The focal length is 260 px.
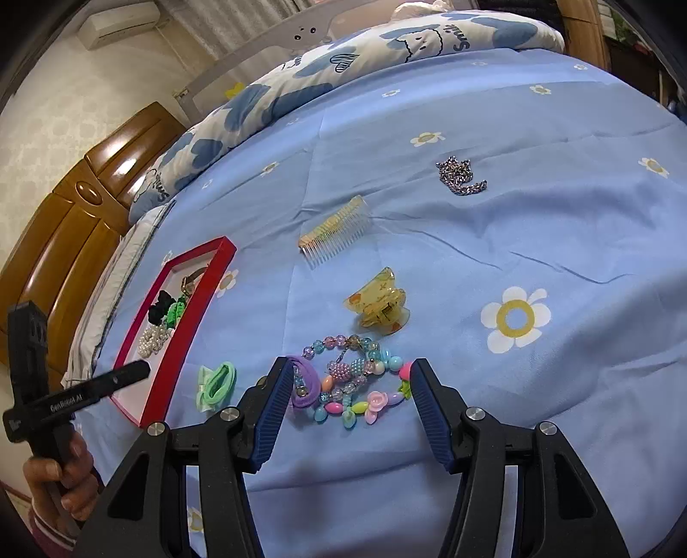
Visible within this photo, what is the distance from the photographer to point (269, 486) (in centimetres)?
14.3

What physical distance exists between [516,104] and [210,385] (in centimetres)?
57.3

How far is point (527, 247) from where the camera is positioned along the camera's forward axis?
16.4cm

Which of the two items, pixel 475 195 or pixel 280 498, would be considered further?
pixel 475 195

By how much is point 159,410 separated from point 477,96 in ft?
2.223

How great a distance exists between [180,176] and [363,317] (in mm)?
1044

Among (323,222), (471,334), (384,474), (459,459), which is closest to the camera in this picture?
(459,459)

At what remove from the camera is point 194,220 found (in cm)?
55.2

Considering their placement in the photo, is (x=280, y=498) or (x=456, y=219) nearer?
(x=280, y=498)

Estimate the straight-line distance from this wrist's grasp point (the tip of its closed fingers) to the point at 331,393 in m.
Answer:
0.052

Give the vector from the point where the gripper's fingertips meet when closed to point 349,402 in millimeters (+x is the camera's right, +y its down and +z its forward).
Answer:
(-1, 32, 31)

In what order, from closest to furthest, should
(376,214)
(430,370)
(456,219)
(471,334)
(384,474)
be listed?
(430,370) < (384,474) < (471,334) < (456,219) < (376,214)

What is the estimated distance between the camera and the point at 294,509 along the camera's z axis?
12.8cm

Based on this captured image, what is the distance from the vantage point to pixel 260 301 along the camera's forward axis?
0.872 feet

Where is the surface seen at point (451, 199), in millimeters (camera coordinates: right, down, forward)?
(97, -91, 227)

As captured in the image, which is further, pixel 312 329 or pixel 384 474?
pixel 312 329

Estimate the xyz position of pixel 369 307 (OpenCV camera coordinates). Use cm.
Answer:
(1.4, 0.9, 17.8)

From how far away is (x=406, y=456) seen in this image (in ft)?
0.401

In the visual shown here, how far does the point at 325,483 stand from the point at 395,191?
0.909ft

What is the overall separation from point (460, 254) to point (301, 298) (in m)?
0.143

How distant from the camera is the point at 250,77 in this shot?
113.9 cm

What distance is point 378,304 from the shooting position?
0.175 metres

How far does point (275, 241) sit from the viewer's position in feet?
1.052

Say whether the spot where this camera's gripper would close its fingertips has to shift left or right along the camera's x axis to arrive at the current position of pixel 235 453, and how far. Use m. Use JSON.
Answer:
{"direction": "left", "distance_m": 0.034}

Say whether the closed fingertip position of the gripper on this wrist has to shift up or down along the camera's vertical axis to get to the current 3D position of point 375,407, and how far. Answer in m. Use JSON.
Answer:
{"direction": "down", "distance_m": 0.030}

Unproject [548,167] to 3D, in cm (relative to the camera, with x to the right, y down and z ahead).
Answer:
(21.3, -13.6, 19.8)

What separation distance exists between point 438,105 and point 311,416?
1.654 feet
